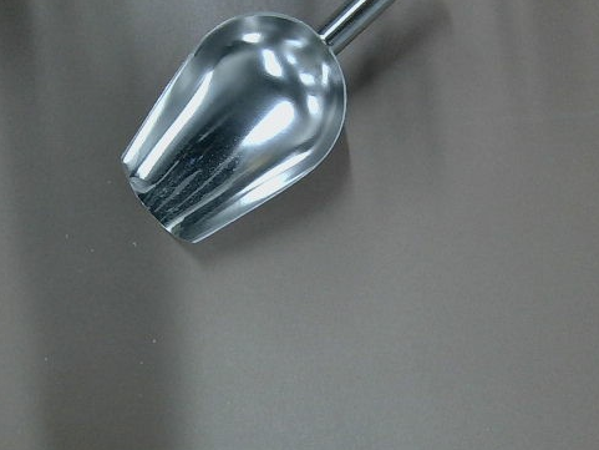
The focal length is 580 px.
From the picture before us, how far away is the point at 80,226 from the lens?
1.182 feet

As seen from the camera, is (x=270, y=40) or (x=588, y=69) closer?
(x=270, y=40)

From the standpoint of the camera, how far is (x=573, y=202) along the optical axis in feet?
1.203

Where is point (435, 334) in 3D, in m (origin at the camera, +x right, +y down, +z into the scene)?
(0.085, 0.069, 0.365)

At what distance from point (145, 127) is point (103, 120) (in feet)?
0.131

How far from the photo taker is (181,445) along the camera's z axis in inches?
14.21

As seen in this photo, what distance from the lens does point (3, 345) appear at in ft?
1.177

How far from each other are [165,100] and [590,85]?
0.262 meters

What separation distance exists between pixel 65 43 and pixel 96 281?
152mm

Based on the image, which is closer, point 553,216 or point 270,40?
point 270,40

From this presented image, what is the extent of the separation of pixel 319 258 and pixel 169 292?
0.318ft

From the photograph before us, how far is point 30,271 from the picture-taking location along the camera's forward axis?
0.359m

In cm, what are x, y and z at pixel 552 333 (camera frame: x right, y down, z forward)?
(15.8, 6.8, 36.6)

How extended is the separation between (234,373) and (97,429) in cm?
9.5

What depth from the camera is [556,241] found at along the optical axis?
1.202ft

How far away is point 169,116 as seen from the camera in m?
0.335

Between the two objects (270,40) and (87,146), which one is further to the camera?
(87,146)

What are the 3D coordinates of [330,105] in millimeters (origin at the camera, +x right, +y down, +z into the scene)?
(17, -67, 325)

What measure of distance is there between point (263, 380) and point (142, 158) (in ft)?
0.514

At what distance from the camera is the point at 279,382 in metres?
0.362

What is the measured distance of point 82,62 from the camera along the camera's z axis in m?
0.361
